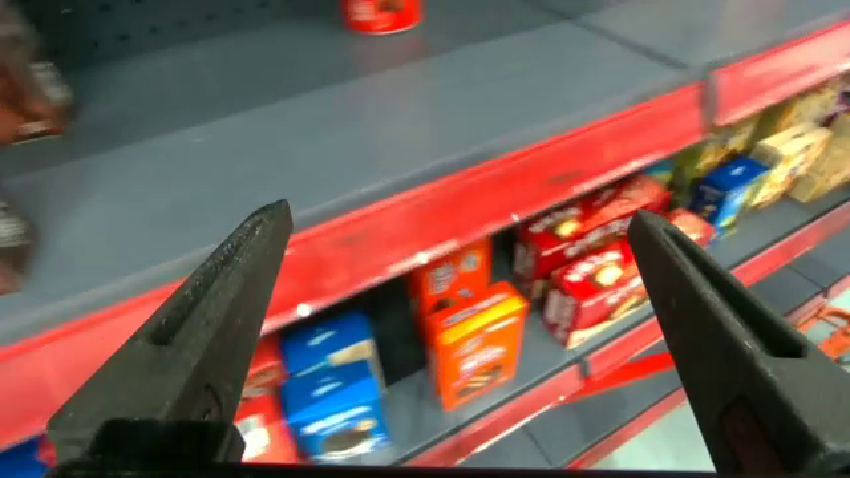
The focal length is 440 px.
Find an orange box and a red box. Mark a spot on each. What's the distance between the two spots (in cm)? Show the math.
Orange box: pixel (453, 278), depth ≈ 54.5 cm
Red box: pixel (586, 225), depth ≈ 61.4 cm
Gap in the image plane ≈ 20.3 cm
Depth gap = 61.4 - 54.5 = 6.9 cm
Straight-line distance = √(gap in the image plane² + depth gap²) = √(20.3² + 6.9²) = 21.4 cm
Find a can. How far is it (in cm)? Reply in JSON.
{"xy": [373, 24], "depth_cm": 36.2}
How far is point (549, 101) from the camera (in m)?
0.281
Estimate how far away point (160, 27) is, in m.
0.379
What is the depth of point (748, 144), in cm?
72.1
